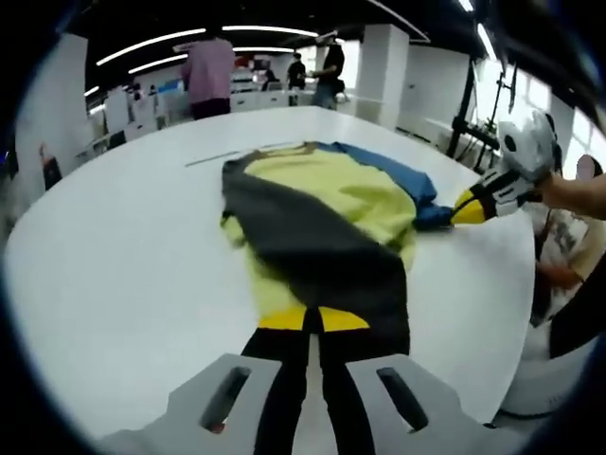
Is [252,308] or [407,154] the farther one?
[407,154]

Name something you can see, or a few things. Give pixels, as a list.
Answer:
- round white table (113, 275)

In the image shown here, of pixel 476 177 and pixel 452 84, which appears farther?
pixel 452 84

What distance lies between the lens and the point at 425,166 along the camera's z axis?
42.5cm

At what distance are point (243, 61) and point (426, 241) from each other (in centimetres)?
598.8

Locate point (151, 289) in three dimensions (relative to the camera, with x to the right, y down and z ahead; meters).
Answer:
(-0.157, 0.065, 0.143)

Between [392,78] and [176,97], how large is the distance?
3.88 m

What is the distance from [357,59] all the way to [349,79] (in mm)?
602

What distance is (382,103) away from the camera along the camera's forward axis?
3.33 m

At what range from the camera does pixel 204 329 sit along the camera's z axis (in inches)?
4.98

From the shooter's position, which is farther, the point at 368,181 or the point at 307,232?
the point at 368,181

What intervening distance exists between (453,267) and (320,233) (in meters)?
0.16

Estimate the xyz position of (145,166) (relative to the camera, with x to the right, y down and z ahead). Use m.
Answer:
(-0.414, -0.143, 0.358)

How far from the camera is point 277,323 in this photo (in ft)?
0.29

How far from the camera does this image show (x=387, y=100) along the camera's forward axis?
341.0cm

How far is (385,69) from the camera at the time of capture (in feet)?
9.72

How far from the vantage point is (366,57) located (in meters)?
3.12

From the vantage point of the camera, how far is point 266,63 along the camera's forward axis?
13.199 feet
